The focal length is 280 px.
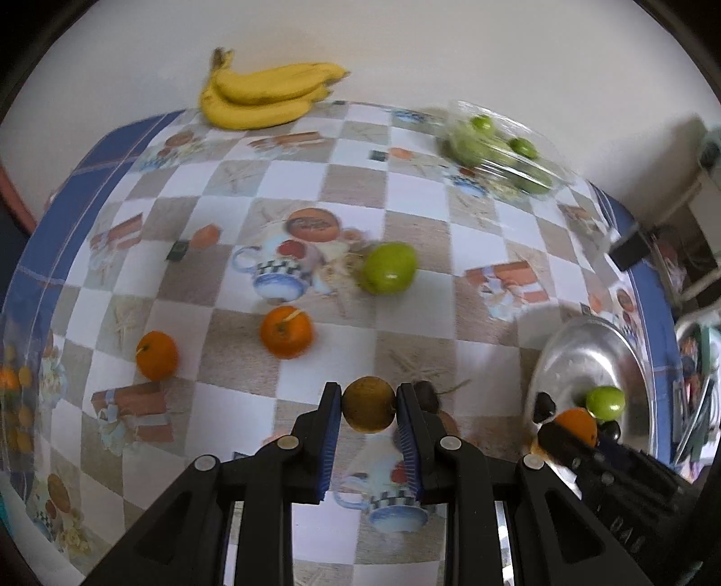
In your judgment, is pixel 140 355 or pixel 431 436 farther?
pixel 140 355

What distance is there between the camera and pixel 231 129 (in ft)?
0.948

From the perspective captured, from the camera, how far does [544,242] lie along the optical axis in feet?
0.921

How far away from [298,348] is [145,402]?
0.143 m

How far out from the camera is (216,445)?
16.4 centimetres

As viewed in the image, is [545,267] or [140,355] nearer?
[140,355]

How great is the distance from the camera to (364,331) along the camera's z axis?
0.693 feet

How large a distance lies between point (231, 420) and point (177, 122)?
480 millimetres

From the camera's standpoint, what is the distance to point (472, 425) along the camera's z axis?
0.194m

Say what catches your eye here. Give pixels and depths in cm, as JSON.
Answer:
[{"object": "bowl", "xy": [581, 355], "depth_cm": 22.7}, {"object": "brown round fruit", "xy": [370, 404], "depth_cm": 11.3}, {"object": "green fruit", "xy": [389, 267], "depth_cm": 19.8}]

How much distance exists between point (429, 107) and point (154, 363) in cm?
49.9

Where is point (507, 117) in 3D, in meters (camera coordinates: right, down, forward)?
(0.222, -0.312, 0.307)

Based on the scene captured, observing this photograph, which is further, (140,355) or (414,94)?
(414,94)

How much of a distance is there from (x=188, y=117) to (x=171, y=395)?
0.452 metres

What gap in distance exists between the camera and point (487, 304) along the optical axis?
0.235 metres

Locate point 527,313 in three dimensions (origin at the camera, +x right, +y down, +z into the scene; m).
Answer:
(0.157, -0.003, 0.238)

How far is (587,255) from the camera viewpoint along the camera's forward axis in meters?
0.292

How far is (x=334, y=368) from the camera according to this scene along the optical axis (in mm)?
198
